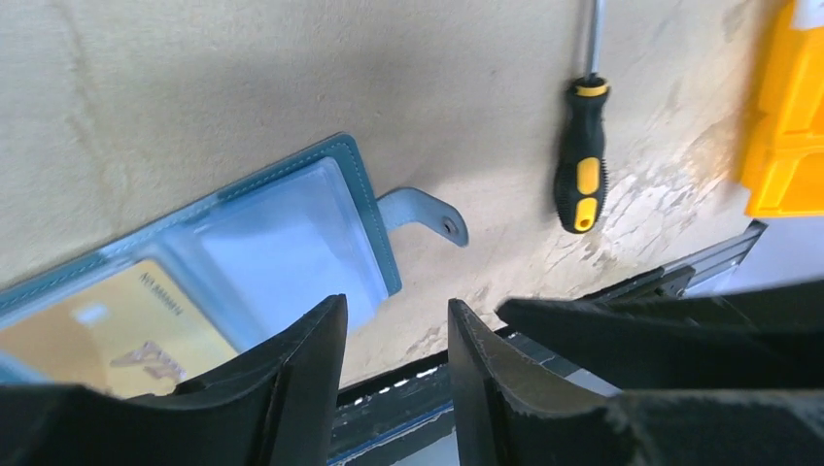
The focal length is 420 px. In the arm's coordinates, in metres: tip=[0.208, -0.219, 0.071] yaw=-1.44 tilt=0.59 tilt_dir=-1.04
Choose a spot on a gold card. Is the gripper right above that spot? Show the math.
Gold card: pixel (124, 340)
Spot straight below the gripper: (335, 229)
Gap right in the image ≈ -0.090 m
Gap up in the image ≈ -0.026 m
Image right, in the arm's axes = (cos(yaw), sin(yaw)) = (cos(-1.44), sin(-1.44)) = (0.130, -0.991)
Image up, in the arm's axes = (-sin(yaw), cos(yaw)) = (0.991, 0.130)
Move = gap right · image right + gap up · image up = -0.090 · (0.130, -0.991) + (-0.026) · (0.991, 0.130) = (-0.037, 0.086) m
Target = tip + move = (0.208, -0.219) + (-0.037, 0.086) = (0.171, -0.133) m
Length of the move = √((-0.037)² + 0.086²) = 0.094 m
Lined up (within 0.02 m)? 0.094 ≥ 0.02, so no
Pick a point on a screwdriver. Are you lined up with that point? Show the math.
Screwdriver: pixel (579, 188)
Spot straight below the gripper: (335, 229)
Gap right in the image ≈ 0.150 m
Gap up in the image ≈ -0.015 m, ignoring height (the point only appears above the landing spot because of the viewpoint)
Image right, in the arm's axes = (cos(yaw), sin(yaw)) = (cos(-1.44), sin(-1.44)) = (0.130, -0.991)
Image up, in the arm's axes = (-sin(yaw), cos(yaw)) = (0.991, 0.130)
Move = gap right · image right + gap up · image up = 0.150 · (0.130, -0.991) + (-0.015) · (0.991, 0.130) = (0.005, -0.151) m
Target = tip + move = (0.208, -0.219) + (0.005, -0.151) = (0.213, -0.370) m
Length of the move = √(0.005² + (-0.151)²) = 0.151 m
Lined up (within 0.02 m)? 0.151 ≥ 0.02, so no
